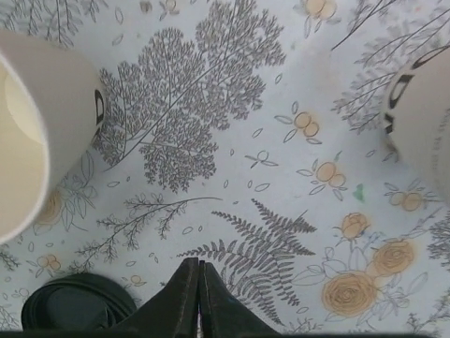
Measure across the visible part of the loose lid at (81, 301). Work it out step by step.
Actual size ≈ 8.0 cm
Opposite edges: (25, 301), (134, 301)
Apparent size = 134 - 25 = 109 px
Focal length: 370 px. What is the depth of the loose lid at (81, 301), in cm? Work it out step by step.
Distance = focal length * actual size / apparent size = 370 * 8.0 / 109 = 27.2 cm
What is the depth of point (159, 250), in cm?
26.7
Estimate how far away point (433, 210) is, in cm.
23.9
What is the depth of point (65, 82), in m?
0.152
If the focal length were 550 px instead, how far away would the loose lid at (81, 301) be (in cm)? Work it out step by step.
Distance = focal length * actual size / apparent size = 550 * 8.0 / 109 = 40.4 cm
